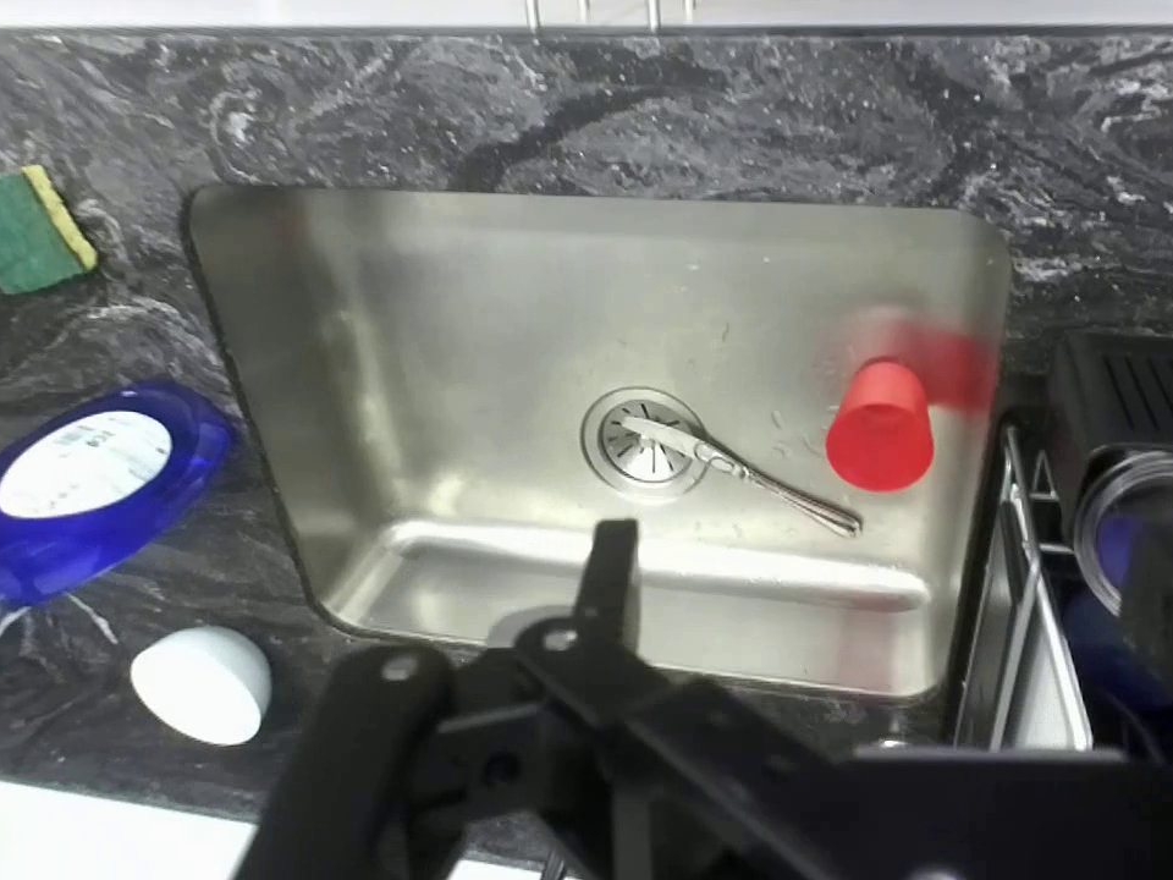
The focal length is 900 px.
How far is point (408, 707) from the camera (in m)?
0.100
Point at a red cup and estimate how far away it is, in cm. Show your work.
Location: (882, 435)
Opposite edges: (879, 361), (879, 491)
Span in the image = 491 - 361 = 130 px
Real span ~ 10.0 cm
Distance = focal length * real span / span in the image = 900 * 10.0 / 130 = 69.2 cm
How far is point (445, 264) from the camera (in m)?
0.726
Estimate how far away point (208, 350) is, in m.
0.631
